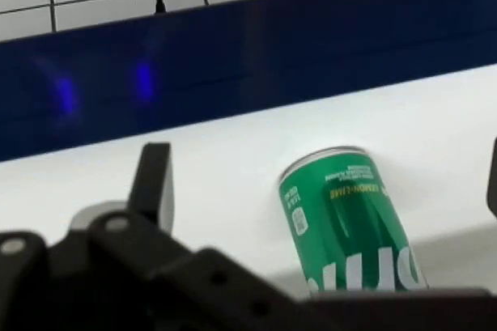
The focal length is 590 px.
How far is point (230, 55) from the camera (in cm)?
29.7
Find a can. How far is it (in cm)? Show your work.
Pixel: (348, 216)
Edge pixels: (296, 249), (394, 210)
Apparent size = √((394 - 296)² + (249 - 210)²) = 105 px
Actual size ≈ 5.4 cm
Distance from the camera = focal length · actual size / apparent size = 590 · 5.4 / 105 = 30.3 cm
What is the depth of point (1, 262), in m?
0.10
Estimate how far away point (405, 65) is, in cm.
29.4
